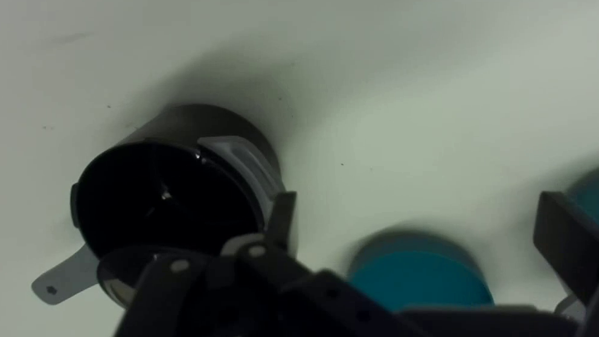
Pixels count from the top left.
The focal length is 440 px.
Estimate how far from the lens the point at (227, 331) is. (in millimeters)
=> Roughly 119 mm
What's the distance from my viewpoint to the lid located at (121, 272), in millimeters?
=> Roughly 294 mm
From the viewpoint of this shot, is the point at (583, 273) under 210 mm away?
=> Yes
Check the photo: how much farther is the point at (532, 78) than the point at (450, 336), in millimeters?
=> Roughly 186 mm
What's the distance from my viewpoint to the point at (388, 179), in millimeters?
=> Roughly 322 mm
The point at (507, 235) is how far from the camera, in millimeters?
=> Roughly 326 mm
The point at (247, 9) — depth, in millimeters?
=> Roughly 287 mm
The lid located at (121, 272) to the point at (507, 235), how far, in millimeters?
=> Roughly 272 mm
